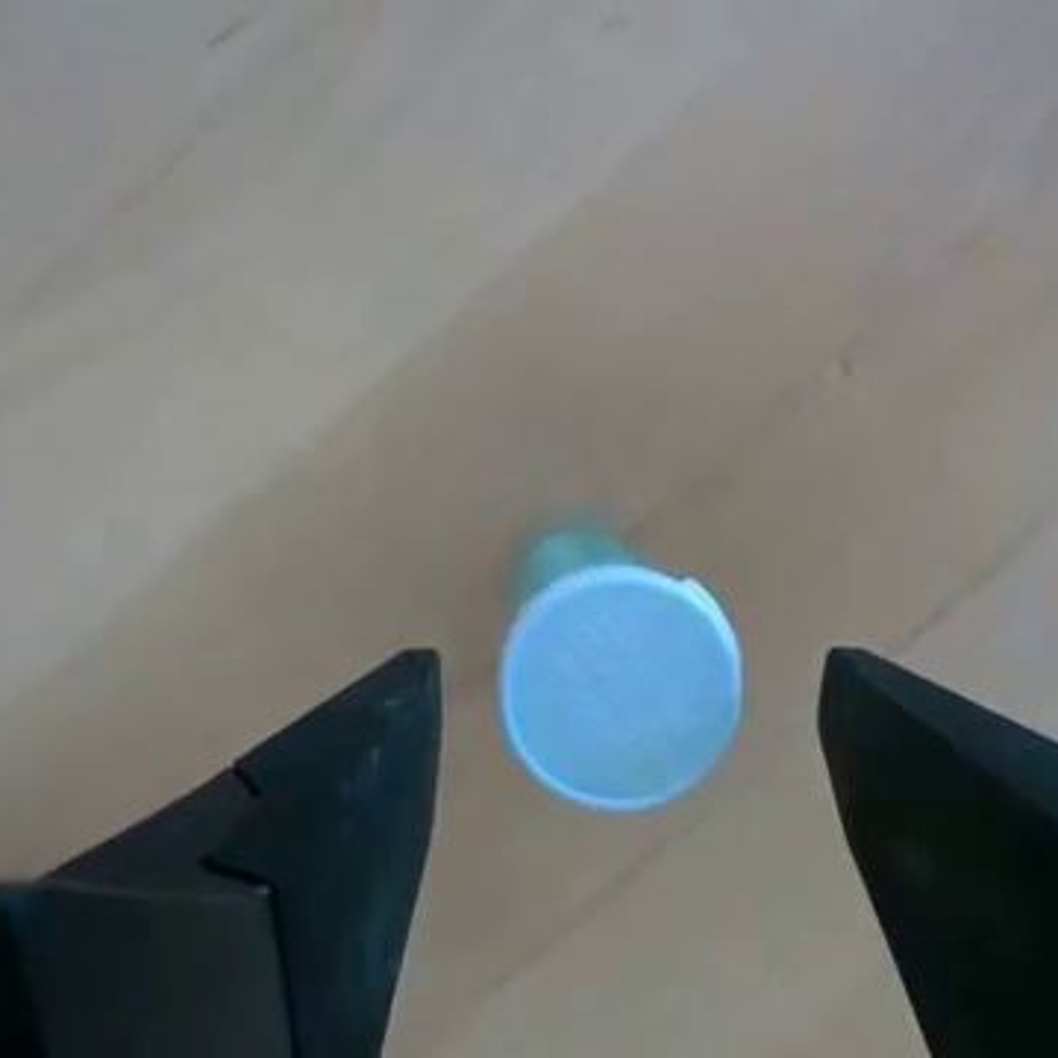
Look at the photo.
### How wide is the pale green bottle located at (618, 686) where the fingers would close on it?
Around 1.0 in, I'd say.

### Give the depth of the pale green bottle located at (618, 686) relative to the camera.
Estimated at 4.0 in.

